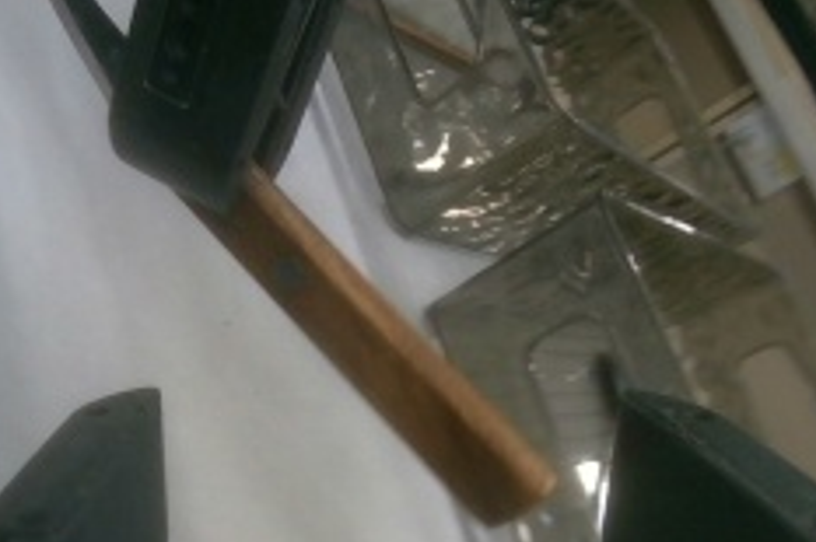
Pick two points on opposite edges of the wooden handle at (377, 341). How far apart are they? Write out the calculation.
Actual size: about 1.4 cm
Edge pixels: (344, 373), (402, 317)
Apparent size = sqrt((402 - 344)^2 + (373 - 317)^2) = 81 px
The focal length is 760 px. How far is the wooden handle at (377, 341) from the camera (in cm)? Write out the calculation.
Depth = focal length * actual size / apparent size = 760 * 1.4 / 81 = 13.1 cm
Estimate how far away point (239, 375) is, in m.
0.208
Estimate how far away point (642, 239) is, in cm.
30.6
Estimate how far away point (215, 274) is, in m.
0.217
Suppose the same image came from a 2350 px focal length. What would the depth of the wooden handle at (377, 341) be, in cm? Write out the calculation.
Depth = focal length * actual size / apparent size = 2350 * 1.4 / 81 = 40.6 cm
